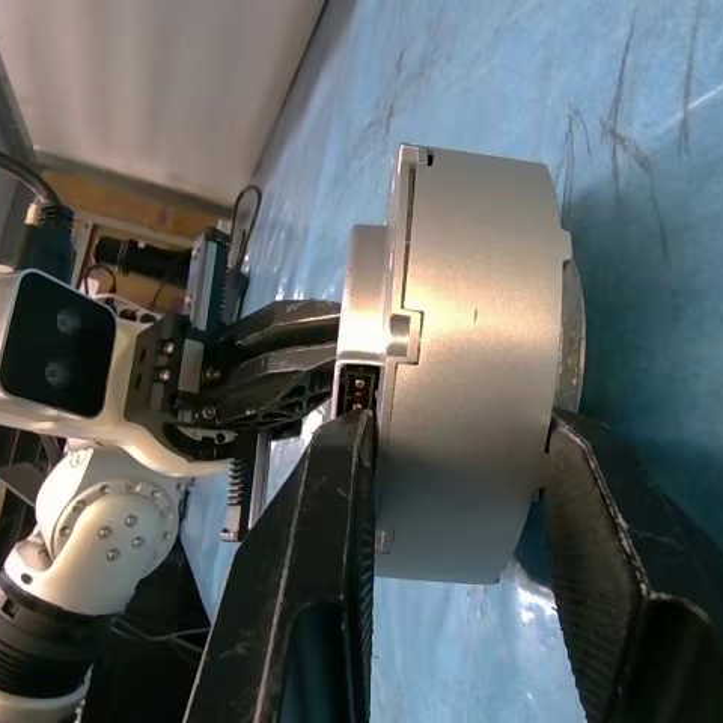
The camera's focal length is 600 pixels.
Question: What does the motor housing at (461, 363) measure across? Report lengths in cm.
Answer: 4.4 centimetres

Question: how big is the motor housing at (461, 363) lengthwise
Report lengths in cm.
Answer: 7.9 centimetres

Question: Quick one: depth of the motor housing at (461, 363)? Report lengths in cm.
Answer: 9.1 centimetres

